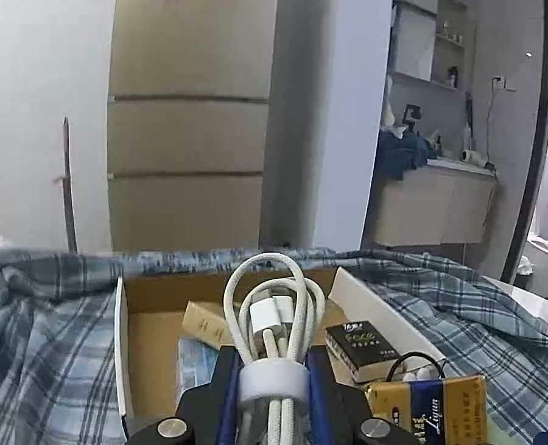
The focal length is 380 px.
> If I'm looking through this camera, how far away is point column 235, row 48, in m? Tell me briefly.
Along the camera's viewing axis, point column 235, row 48 is 1.12 meters out.
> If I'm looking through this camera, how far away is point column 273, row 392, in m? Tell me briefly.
Along the camera's viewing axis, point column 273, row 392 is 0.09 meters out.
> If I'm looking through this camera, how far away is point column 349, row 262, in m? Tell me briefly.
Along the camera's viewing axis, point column 349, row 262 is 0.48 meters out.
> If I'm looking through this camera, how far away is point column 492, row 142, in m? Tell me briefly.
Along the camera's viewing axis, point column 492, row 142 is 1.94 meters out.
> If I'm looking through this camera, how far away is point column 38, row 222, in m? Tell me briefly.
Along the camera's viewing axis, point column 38, row 222 is 1.49 meters out.
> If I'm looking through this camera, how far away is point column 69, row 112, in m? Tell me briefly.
Along the camera's viewing axis, point column 69, row 112 is 1.42 meters out.
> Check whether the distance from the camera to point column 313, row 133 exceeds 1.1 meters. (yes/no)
Yes.
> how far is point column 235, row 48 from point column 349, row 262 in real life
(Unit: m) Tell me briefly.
The estimated distance from point column 235, row 48 to point column 349, row 262 is 0.91 meters.
